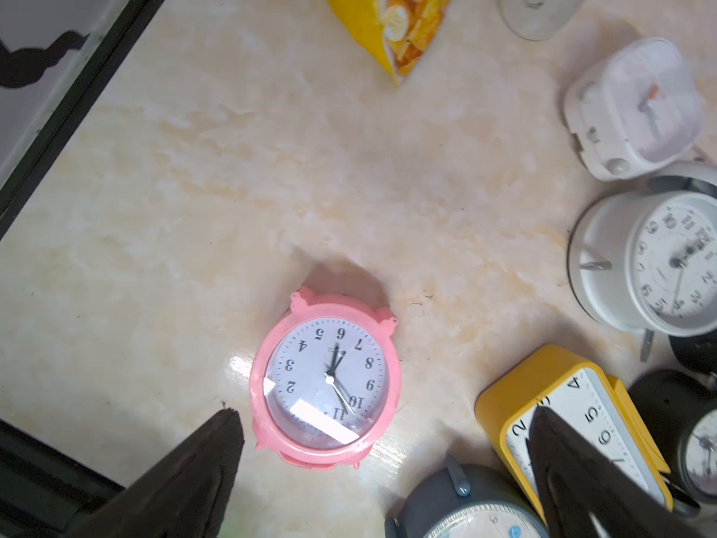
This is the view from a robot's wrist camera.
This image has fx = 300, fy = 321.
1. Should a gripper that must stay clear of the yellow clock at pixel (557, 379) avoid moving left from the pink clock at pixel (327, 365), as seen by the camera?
no
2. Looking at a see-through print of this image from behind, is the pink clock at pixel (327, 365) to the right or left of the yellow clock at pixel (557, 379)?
right
